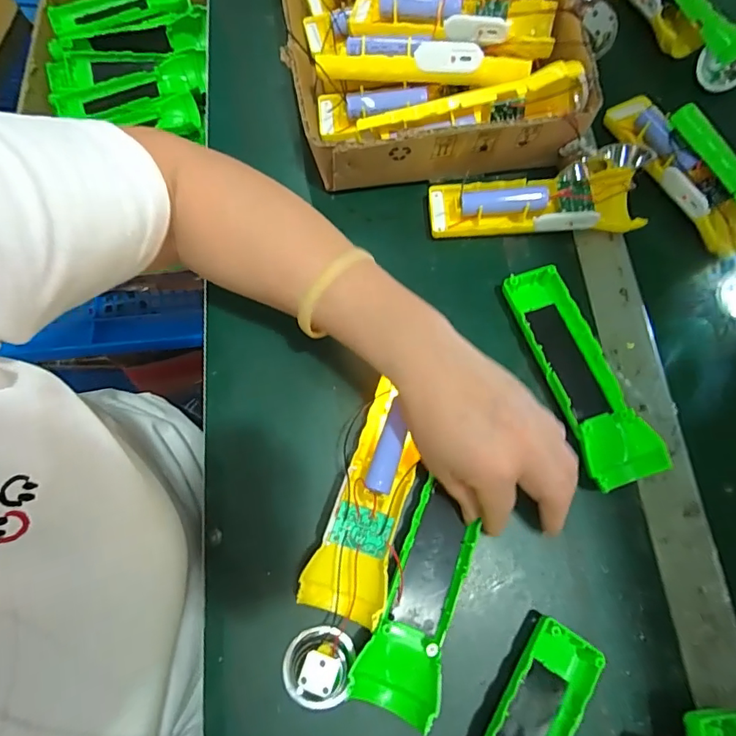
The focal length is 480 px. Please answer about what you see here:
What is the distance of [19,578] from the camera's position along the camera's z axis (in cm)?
18.1

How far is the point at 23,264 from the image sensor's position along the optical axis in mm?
198

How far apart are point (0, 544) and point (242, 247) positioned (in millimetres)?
185

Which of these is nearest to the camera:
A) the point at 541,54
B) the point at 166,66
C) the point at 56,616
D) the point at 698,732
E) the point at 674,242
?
the point at 56,616

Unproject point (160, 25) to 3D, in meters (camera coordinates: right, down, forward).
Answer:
(-0.254, -0.421, 0.590)

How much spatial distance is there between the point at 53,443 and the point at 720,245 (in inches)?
18.47

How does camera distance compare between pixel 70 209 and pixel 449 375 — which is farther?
pixel 449 375

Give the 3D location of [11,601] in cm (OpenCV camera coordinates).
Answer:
(-13.3, 8.7, 17.9)

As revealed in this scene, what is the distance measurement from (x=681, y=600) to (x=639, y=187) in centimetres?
32.6

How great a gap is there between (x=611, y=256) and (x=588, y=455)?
0.172 m

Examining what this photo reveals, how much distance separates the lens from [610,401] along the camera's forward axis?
0.338 m

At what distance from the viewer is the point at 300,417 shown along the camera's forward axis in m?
0.345

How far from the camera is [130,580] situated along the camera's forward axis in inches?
8.62

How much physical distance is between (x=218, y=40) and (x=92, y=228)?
388 millimetres

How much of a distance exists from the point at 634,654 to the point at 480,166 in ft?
1.204

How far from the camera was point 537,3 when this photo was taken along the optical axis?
15.08 inches

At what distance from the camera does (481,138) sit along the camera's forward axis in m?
0.358

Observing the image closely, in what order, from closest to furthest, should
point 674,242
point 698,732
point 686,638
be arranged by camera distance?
point 698,732
point 686,638
point 674,242

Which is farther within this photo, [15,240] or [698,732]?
[698,732]

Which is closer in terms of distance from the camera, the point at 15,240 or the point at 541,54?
the point at 15,240

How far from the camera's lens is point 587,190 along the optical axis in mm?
371

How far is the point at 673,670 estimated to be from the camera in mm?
300

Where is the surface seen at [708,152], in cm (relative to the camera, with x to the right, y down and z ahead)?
(26.6, -16.8, 37.4)
